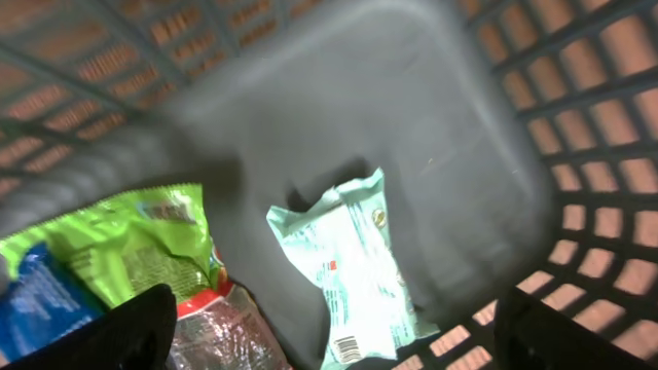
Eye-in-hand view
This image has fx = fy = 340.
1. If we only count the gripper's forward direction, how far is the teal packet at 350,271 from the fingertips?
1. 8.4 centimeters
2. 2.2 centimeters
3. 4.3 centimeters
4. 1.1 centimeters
1.
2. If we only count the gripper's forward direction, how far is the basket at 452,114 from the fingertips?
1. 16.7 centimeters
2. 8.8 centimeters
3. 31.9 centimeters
1.
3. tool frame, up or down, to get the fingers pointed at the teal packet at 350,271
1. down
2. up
1.
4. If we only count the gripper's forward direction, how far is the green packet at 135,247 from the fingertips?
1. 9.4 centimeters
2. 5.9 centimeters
1.
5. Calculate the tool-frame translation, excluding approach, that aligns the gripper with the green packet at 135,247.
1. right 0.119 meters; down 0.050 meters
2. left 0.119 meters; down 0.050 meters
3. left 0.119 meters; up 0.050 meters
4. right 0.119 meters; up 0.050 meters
2.
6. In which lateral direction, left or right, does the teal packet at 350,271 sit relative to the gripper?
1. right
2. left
1.
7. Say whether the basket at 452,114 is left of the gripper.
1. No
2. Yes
1.
